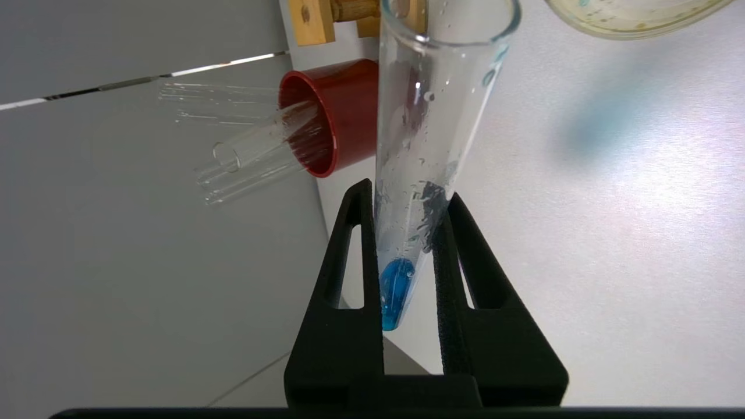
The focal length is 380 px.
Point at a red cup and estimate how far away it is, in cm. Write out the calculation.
Pixel: (340, 85)
Opposite edges: (325, 66), (342, 167)
Span in pixels = √((342 - 325)² + (167 - 66)²) = 102 px
Real span ≈ 7.4 cm
Depth = focal length × real span / span in pixels = 380 × 7.4 / 102 = 27.6 cm
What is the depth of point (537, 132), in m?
0.238
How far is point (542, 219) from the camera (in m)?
0.260
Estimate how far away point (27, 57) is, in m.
0.315
